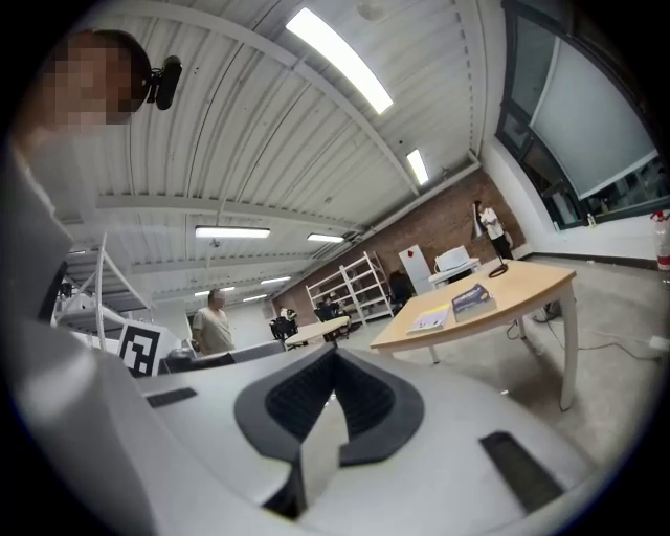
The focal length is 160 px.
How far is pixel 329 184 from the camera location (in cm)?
257.1

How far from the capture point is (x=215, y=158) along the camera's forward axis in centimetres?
130.0

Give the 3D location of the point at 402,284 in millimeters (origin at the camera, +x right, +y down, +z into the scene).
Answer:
(1876, 485, 4036)

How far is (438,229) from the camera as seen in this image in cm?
366.5

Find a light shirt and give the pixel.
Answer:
[215,325]

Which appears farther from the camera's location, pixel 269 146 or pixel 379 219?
pixel 379 219

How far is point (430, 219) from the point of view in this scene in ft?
12.327

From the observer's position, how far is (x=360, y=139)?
1.833 meters

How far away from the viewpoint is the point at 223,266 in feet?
11.205

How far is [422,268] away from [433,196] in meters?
2.019

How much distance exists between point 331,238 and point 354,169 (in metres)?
1.814

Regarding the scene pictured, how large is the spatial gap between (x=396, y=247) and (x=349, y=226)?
1.553 meters

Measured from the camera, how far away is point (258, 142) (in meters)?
1.397

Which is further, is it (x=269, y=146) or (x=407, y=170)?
(x=407, y=170)

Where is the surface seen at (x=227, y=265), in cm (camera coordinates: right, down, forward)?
(-260.7, -2.3, 347.1)

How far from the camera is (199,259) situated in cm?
294.0

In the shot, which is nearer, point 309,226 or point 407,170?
point 407,170

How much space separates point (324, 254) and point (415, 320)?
464.4 cm
